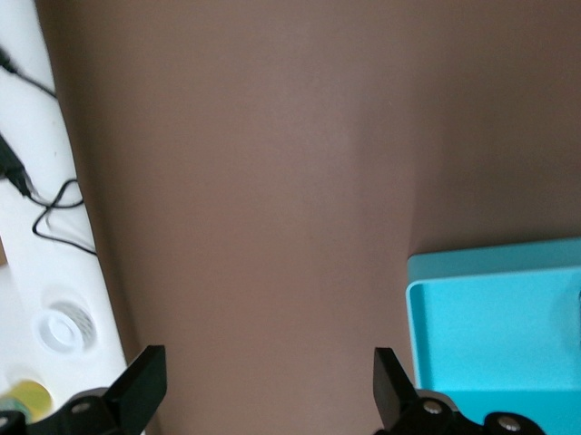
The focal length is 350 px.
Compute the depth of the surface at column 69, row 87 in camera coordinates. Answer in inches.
20.0 in
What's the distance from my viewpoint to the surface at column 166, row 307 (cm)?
58.2 cm
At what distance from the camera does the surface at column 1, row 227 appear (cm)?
56.4 cm
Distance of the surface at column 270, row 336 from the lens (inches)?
21.8 in
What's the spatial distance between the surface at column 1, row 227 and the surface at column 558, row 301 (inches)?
32.5 in
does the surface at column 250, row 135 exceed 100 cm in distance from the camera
No
